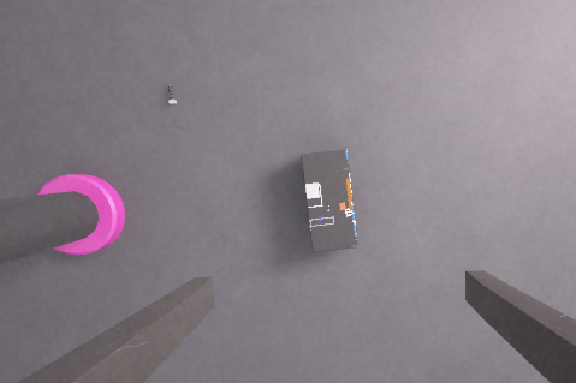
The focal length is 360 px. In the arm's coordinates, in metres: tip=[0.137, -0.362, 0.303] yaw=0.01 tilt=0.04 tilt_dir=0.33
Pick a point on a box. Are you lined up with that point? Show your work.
Box: pixel (330, 201)
Where the gripper would land: (328, 213)
Gap right in the picture ≈ 0.002 m
Gap up in the picture ≈ 0.013 m
Picture right, in the arm's axes = (cos(yaw), sin(yaw)) = (cos(0.01), sin(0.01)) = (1.000, 0.010)
Picture up, in the arm's axes = (-sin(yaw), cos(yaw)) = (-0.010, 1.000)
Move = gap right × picture right + gap up × picture up = 0.002 × (1.000, 0.010) + 0.013 × (-0.010, 1.000) = (0.002, 0.013) m
Goal = tip + move = (0.137, -0.362) + (0.002, 0.013) = (0.139, -0.349) m
Length of the move = √(0.002² + 0.013²) = 0.013 m
Lined up (within 0.02 m)? 0.013 < 0.02, so yes
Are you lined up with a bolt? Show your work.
Bolt: pixel (171, 96)
Where the gripper would land: (328, 213)
Gap right in the picture ≈ -0.172 m
Gap up in the picture ≈ 0.132 m
Picture right, in the arm's axes = (cos(yaw), sin(yaw)) = (cos(0.01), sin(0.01)) = (1.000, 0.010)
Picture up, in the arm's axes = (-sin(yaw), cos(yaw)) = (-0.010, 1.000)
Move = gap right × picture right + gap up × picture up = -0.172 × (1.000, 0.010) + 0.132 × (-0.010, 1.000) = (-0.173, 0.130) m
Goal = tip + move = (0.137, -0.362) + (-0.173, 0.130) = (-0.036, -0.232) m
Length of the move = √((-0.173)² + 0.130²) = 0.216 m
Lined up (within 0.02 m)? 0.216 ≥ 0.02, so no
